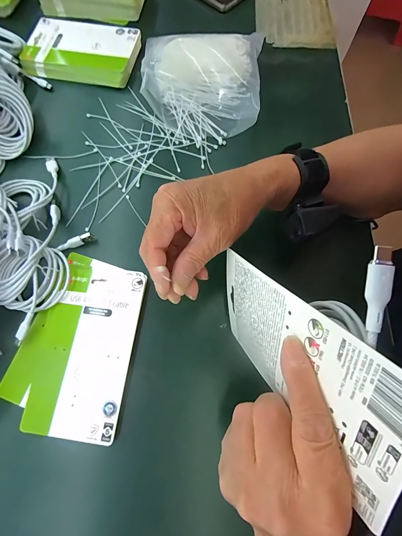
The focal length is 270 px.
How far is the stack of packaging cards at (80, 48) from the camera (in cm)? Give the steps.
Opposite edges: (25, 45), (136, 60)
True size ~ 18.4 cm
Size in pixels = sqrt((136 - 25)**2 + (60 - 45)**2) = 112 px
Distance from the camera = focal length * true size / size in pixels = 270 * 18.4 / 112 = 44.4 cm
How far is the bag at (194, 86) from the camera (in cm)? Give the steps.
Opposite edges: (140, 86), (260, 86)
True size ~ 17.8 cm
Size in pixels = 260 - 140 = 120 px
Distance from the camera = focal length * true size / size in pixels = 270 * 17.8 / 120 = 40.0 cm
